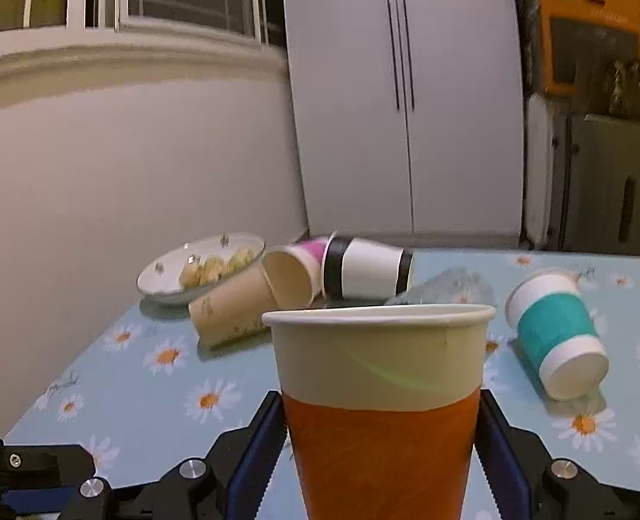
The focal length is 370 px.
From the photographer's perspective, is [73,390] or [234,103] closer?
[73,390]

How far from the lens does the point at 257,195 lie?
4.629 feet

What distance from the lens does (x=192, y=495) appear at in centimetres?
6.4

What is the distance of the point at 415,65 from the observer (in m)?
1.36

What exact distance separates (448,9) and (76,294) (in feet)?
5.30

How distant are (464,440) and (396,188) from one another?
1592mm

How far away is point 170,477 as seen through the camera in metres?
0.07

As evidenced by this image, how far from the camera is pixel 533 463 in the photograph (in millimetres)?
65

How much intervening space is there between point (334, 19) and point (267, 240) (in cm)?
103.1

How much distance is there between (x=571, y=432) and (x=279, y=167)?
151.7 centimetres

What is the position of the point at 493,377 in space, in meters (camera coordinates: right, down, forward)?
(0.141, 0.095, 0.263)

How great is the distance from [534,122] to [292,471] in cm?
152.3

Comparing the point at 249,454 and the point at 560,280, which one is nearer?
the point at 249,454

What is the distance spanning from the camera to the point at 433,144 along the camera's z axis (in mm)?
1470

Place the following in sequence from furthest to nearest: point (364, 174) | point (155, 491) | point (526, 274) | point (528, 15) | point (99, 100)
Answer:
1. point (364, 174)
2. point (528, 15)
3. point (99, 100)
4. point (526, 274)
5. point (155, 491)

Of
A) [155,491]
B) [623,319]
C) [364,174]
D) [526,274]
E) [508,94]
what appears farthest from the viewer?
[364,174]

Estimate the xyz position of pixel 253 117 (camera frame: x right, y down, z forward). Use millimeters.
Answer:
(-274, -563, 1350)

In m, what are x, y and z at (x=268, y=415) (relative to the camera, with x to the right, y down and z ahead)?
(-0.016, 0.044, 0.097)

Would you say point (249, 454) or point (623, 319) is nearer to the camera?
point (249, 454)

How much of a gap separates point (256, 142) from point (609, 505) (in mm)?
1469

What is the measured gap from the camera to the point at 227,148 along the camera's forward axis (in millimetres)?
1204

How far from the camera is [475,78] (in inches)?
51.12

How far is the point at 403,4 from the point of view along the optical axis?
4.131 ft
